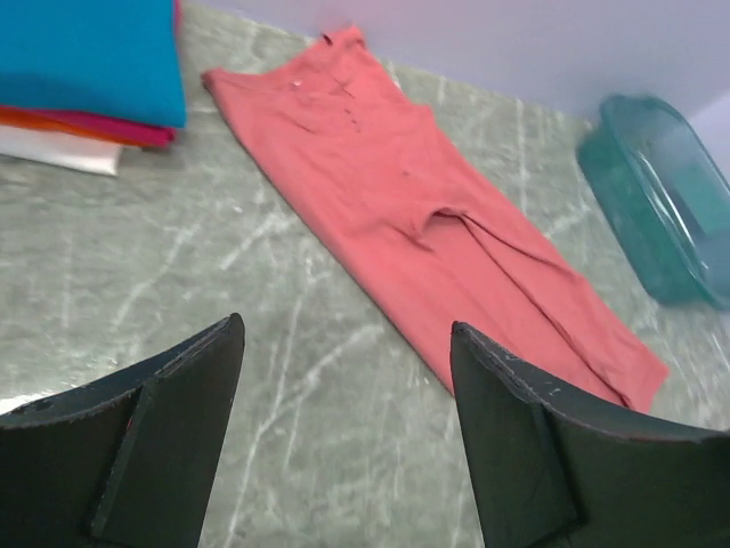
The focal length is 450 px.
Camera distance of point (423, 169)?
56.0cm
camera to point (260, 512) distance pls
35.0cm
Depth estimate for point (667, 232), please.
62.6cm
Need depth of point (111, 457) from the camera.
7.3cm
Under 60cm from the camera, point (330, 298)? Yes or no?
Yes
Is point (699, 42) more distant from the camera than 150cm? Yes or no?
No
